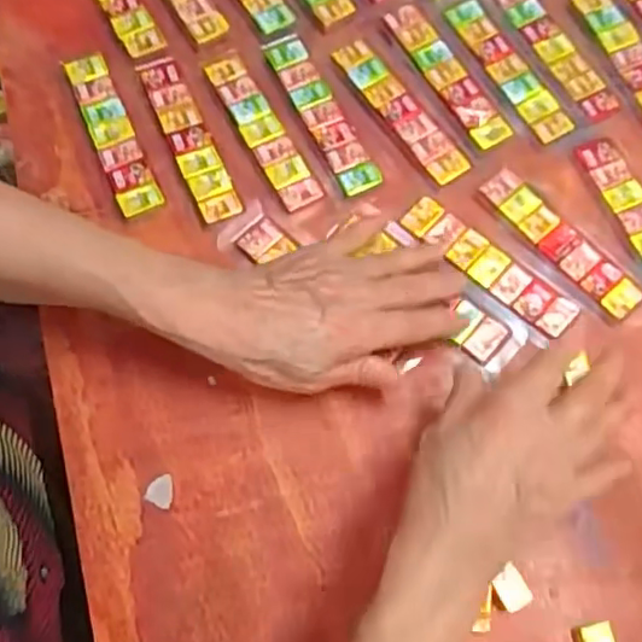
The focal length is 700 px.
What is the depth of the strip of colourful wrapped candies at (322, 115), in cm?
45.1
